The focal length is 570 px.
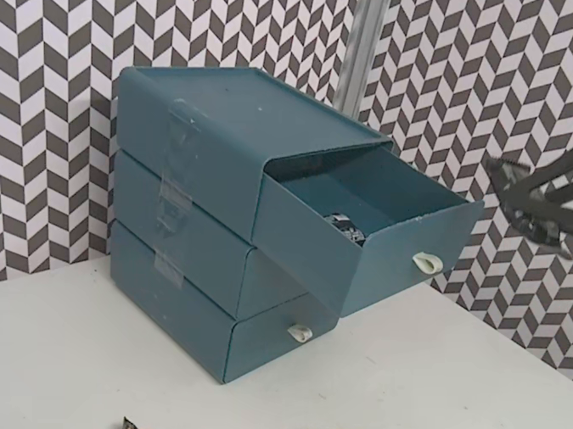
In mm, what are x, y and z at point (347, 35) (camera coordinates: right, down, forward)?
(95, -252, 942)

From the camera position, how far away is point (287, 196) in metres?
0.46

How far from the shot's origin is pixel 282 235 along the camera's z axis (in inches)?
18.67

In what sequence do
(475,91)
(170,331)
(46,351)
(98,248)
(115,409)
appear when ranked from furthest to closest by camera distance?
(475,91)
(98,248)
(170,331)
(46,351)
(115,409)

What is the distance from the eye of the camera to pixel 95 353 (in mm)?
553

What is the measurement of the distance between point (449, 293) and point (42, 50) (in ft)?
2.15

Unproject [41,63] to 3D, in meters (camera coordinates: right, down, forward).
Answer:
(-0.241, -0.134, 0.580)

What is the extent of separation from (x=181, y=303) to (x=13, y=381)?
0.17m

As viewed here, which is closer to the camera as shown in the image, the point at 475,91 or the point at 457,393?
the point at 457,393

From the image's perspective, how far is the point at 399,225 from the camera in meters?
0.45

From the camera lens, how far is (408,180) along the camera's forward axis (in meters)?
0.59

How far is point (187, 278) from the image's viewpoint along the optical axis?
55.3 centimetres

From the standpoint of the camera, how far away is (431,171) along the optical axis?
897mm

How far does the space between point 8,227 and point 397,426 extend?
0.46 m

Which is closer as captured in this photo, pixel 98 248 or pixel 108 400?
pixel 108 400

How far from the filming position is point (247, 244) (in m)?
0.50

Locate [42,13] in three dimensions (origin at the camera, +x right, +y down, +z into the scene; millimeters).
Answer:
(-232, -173, 567)

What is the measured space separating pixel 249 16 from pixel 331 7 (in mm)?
167

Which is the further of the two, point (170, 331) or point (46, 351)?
point (170, 331)

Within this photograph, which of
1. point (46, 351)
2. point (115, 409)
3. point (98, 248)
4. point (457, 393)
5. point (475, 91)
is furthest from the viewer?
point (475, 91)

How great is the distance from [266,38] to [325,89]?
17.6cm

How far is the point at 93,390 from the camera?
20.10 inches

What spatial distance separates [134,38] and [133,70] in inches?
4.16
